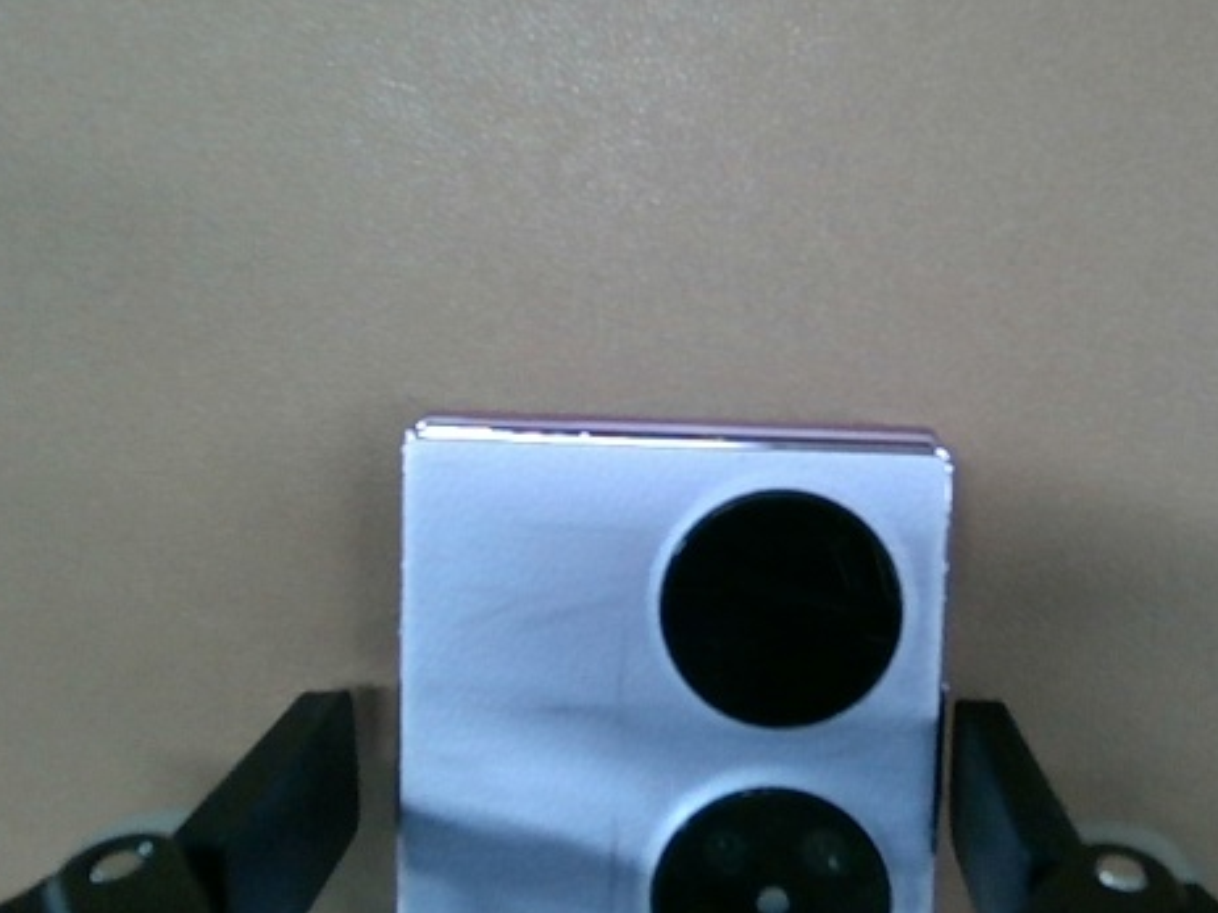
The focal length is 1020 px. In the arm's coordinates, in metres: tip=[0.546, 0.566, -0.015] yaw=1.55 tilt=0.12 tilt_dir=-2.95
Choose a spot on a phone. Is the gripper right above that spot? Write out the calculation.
Phone: pixel (674, 627)
Where the gripper would land: (663, 724)
Offset right in the image: about 0.005 m
Offset up in the image: about 0.023 m
Image right, in the arm's axes = (cos(yaw), sin(yaw)) = (cos(1.55), sin(1.55)) = (0.021, 1.000)
Image up, in the arm's axes = (-sin(yaw), cos(yaw)) = (-1.000, 0.021)
Move = offset right * image right + offset up * image up = 0.005 * (0.021, 1.000) + 0.023 * (-1.000, 0.021) = (-0.023, 0.005) m
Target = tip + move = (0.546, 0.566) + (-0.023, 0.005) = (0.523, 0.571) m
Length of the move = sqrt((-0.023)^2 + 0.005^2) = 0.024 m
Lined up (within 0.02 m)? 0.024 >= 0.02, so no
